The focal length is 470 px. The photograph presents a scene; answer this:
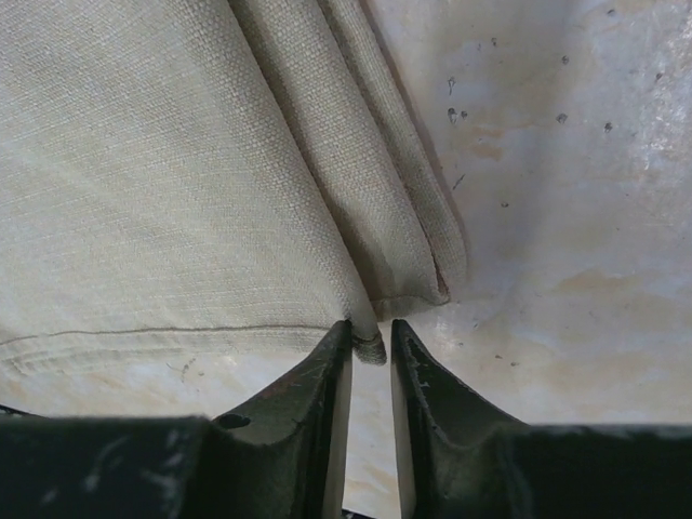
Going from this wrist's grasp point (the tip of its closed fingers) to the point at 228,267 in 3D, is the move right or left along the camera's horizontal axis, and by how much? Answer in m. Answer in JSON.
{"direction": "left", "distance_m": 0.050}

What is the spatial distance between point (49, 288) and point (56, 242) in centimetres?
3.5

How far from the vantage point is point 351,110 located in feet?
0.384

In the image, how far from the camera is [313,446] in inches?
2.52

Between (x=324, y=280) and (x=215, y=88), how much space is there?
64 millimetres

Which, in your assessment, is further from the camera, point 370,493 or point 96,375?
point 96,375

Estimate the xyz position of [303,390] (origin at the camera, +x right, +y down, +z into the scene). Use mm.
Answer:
(-8, 25, 88)

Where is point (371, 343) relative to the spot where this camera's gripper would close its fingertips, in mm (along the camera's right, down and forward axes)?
(0, 6, 7)

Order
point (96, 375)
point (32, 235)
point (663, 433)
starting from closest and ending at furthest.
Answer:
1. point (663, 433)
2. point (32, 235)
3. point (96, 375)

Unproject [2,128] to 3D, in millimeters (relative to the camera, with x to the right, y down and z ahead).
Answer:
(-117, -45, 168)

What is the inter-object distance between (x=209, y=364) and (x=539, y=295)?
0.491 ft

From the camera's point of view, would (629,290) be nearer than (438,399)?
No

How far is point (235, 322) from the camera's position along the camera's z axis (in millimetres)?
189

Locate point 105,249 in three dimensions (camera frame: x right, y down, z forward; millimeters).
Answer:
(-93, -4, 190)

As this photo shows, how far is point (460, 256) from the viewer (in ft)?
0.432

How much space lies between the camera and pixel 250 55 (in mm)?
117

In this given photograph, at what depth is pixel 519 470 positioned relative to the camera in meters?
0.031

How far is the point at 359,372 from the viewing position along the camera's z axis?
18.1cm

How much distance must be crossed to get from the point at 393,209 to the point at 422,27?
46 millimetres

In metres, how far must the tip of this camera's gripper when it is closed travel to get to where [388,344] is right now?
0.018

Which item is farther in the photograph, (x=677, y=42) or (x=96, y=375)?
(x=96, y=375)

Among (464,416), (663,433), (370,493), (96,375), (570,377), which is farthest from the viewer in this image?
(96,375)

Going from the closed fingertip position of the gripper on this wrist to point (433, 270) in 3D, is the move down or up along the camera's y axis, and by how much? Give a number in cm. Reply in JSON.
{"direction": "up", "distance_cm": 1.8}

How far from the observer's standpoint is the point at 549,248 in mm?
121

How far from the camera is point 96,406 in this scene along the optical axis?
289mm

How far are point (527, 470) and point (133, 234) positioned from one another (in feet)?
0.572

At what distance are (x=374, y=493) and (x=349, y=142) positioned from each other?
0.187m
